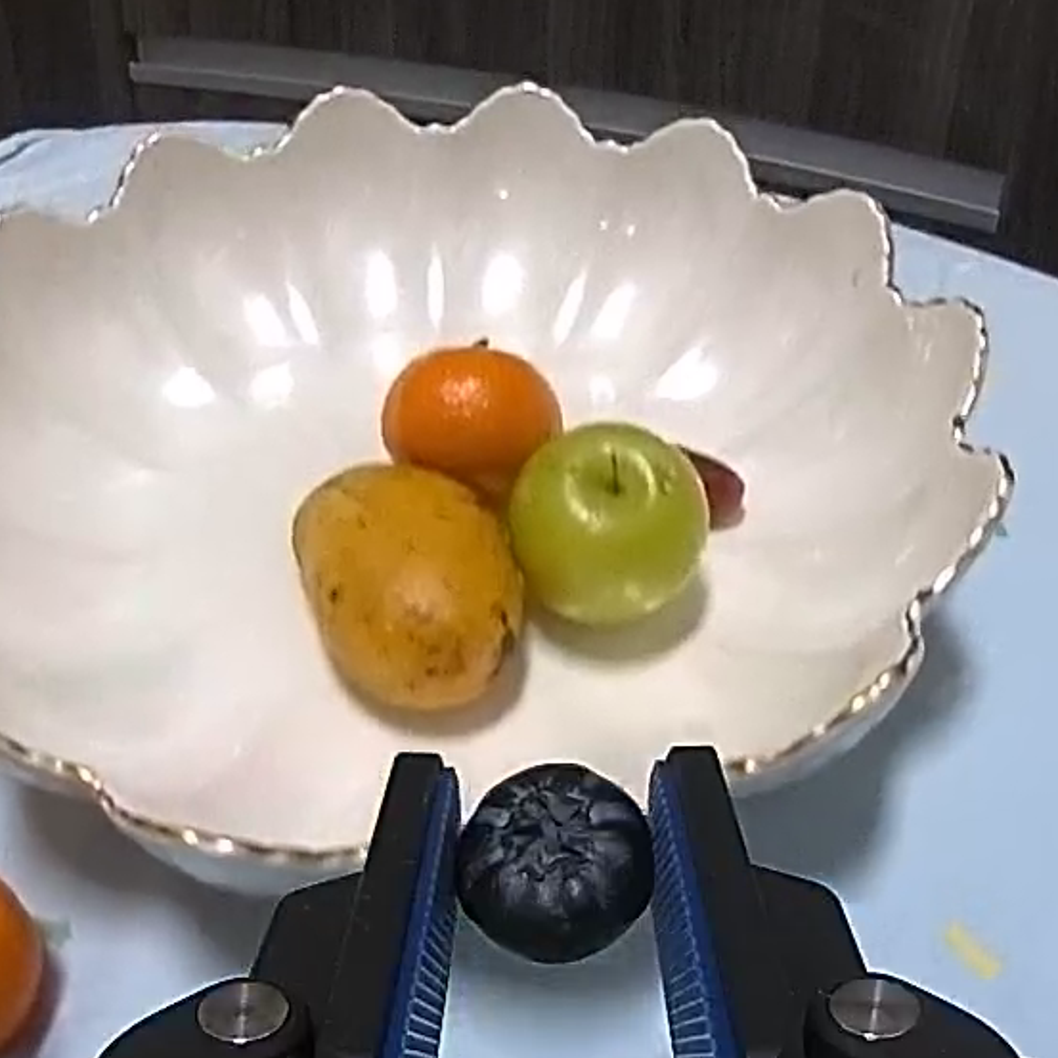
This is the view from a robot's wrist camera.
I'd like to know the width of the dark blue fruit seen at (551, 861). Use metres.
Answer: 0.020
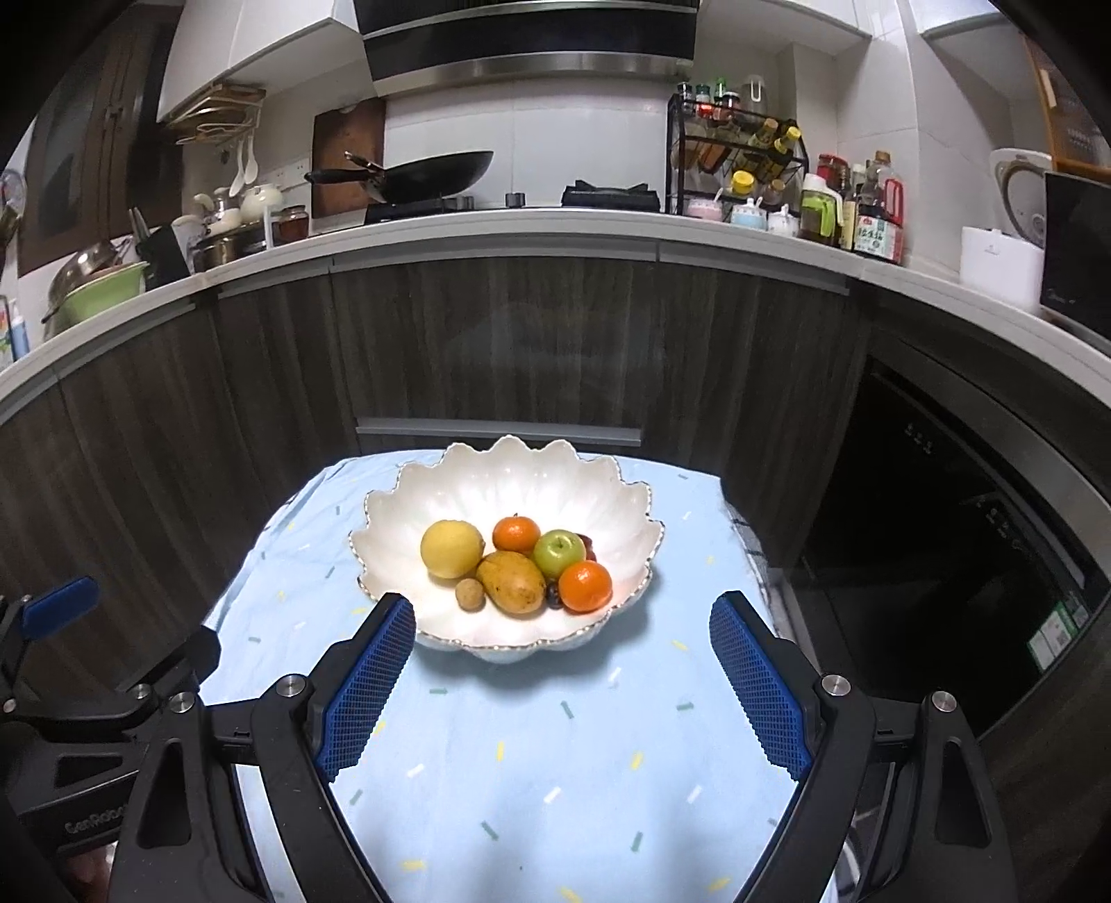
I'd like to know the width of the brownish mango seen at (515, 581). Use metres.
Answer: 0.049
